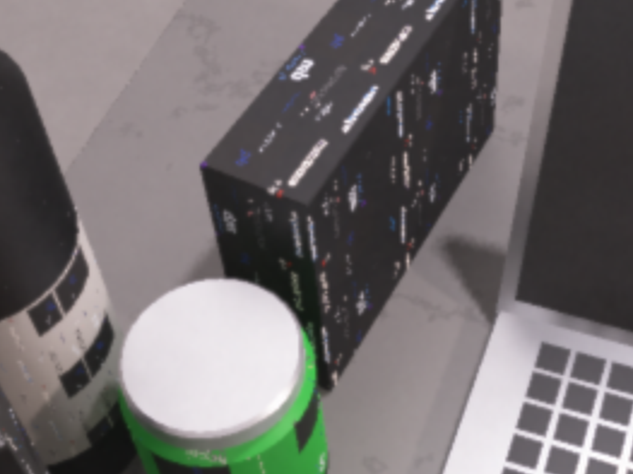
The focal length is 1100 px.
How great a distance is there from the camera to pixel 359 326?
59.7 centimetres

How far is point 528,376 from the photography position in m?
0.576

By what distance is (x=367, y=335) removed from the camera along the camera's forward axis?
614 millimetres

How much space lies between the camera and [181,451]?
0.472 meters

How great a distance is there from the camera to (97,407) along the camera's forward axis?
52.7 centimetres

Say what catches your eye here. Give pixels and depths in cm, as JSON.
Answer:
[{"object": "box", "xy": [364, 133], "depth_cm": 50.1}, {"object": "jar", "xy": [225, 412], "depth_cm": 46.3}]

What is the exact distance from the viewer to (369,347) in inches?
23.97
